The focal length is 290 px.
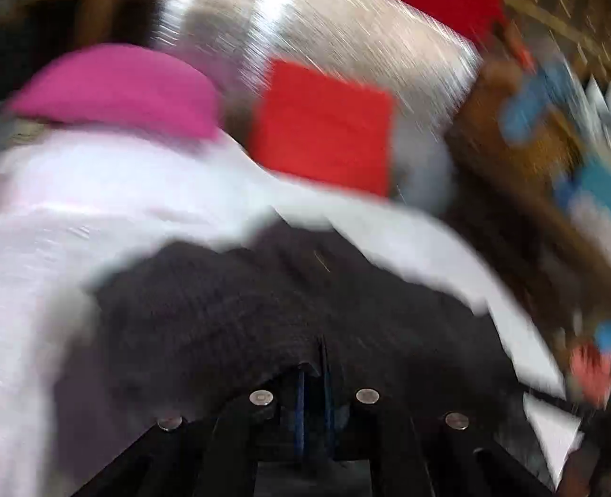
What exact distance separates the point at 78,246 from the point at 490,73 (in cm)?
100.8

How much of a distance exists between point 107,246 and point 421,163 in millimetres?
989

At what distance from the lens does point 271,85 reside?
69.3 centimetres

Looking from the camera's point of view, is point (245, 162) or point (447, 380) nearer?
point (447, 380)

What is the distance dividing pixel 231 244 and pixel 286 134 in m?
0.41

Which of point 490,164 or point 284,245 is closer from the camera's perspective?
point 284,245

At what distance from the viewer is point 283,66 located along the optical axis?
27.40 inches

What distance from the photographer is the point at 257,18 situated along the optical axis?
62.2 cm

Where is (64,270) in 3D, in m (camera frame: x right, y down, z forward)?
(-0.272, 0.020, 0.244)

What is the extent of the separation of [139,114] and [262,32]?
516mm

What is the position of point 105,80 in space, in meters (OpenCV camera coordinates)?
(-0.310, -0.267, 0.319)

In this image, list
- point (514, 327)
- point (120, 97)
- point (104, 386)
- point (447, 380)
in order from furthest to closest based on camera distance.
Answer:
point (514, 327), point (120, 97), point (447, 380), point (104, 386)

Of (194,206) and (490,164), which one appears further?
(490,164)

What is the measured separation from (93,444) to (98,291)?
0.16 metres

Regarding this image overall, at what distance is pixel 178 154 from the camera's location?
43.4cm

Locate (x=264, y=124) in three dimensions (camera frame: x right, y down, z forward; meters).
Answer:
(-0.102, -0.312, 0.682)

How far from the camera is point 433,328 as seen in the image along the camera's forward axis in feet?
1.13

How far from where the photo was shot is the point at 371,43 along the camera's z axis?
69.7cm

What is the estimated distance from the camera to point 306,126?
70.4cm

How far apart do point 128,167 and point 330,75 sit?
25.09 inches

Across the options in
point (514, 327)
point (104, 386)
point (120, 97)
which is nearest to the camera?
point (104, 386)

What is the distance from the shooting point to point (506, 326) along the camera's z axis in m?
0.48

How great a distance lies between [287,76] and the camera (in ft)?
2.30
